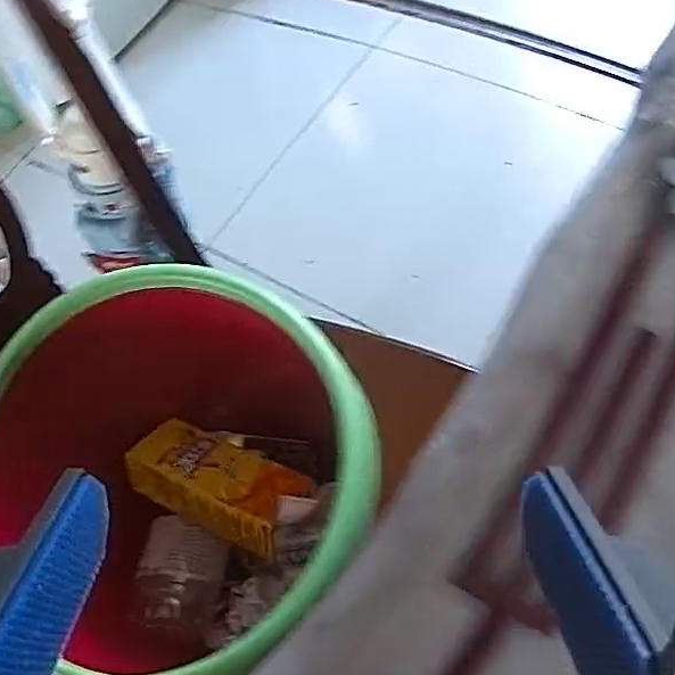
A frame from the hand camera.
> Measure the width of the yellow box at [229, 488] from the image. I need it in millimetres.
62 millimetres
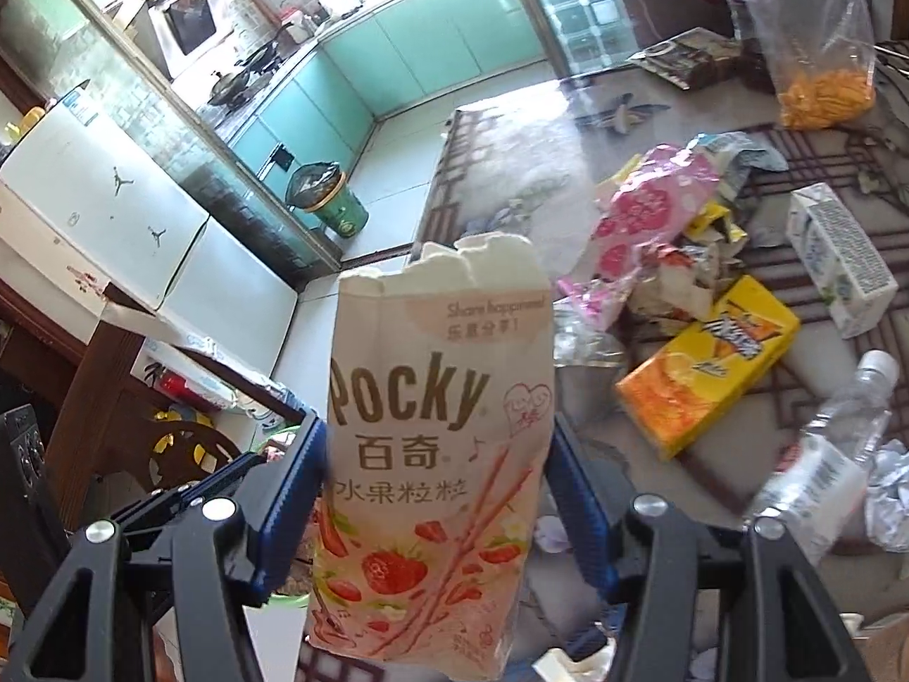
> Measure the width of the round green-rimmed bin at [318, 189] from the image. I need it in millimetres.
247 millimetres
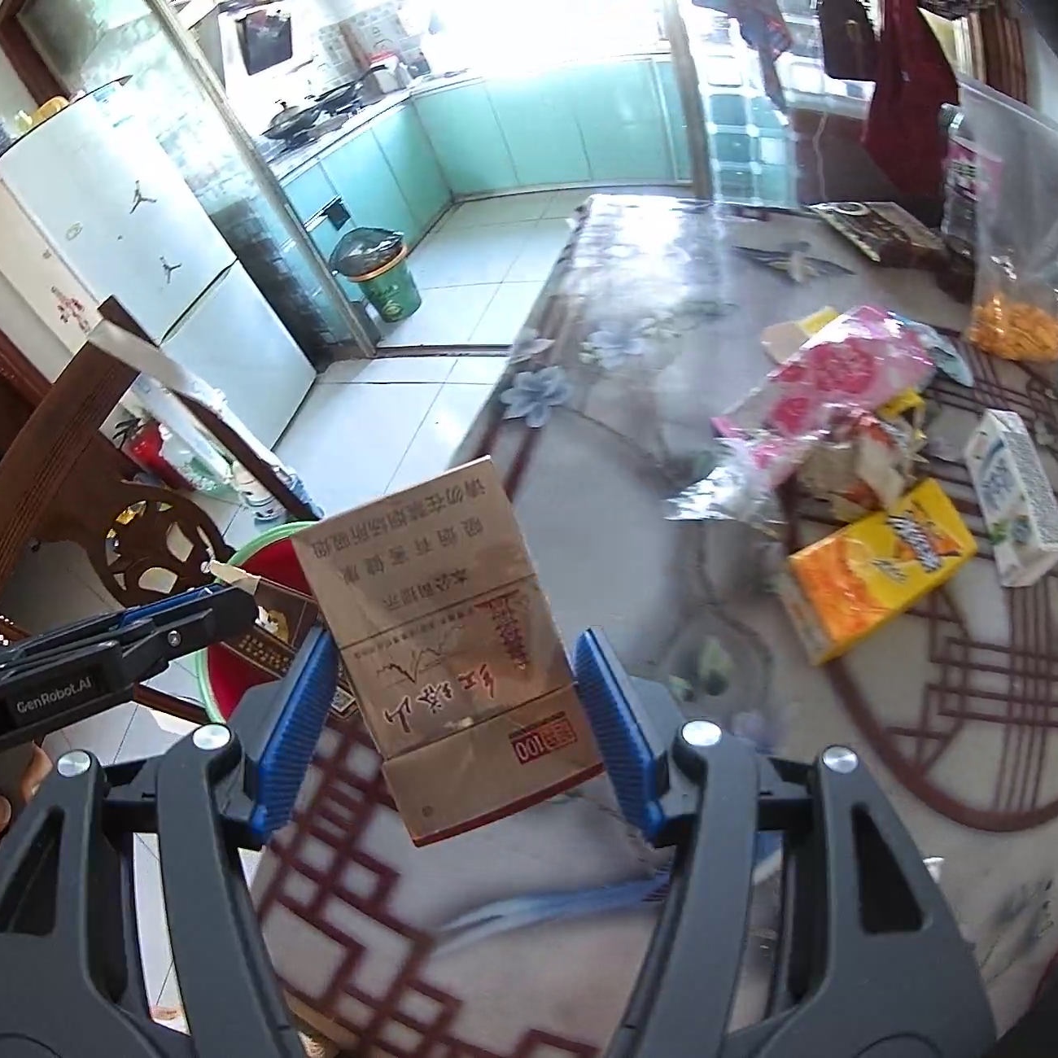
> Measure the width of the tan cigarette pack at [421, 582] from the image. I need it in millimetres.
51 millimetres
